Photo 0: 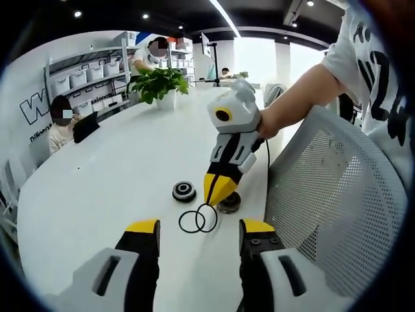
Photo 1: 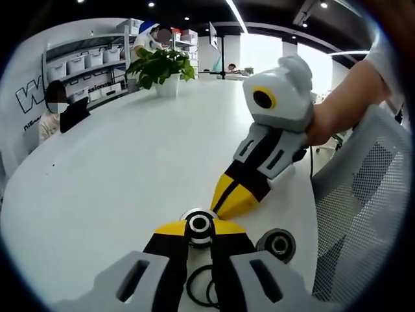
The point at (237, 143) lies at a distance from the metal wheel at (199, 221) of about 190 mm.
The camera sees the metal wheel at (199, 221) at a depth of 126 mm.
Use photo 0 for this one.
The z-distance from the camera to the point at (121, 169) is 339 mm.
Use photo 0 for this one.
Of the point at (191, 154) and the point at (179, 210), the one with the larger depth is the point at (191, 154).
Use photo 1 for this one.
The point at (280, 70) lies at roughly 105 mm from the camera.
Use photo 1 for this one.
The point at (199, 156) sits 241 mm from the camera.
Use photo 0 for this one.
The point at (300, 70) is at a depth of 3097 mm.
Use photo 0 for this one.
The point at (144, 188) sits 280 mm from the camera.
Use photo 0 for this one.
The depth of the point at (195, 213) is 227 mm.
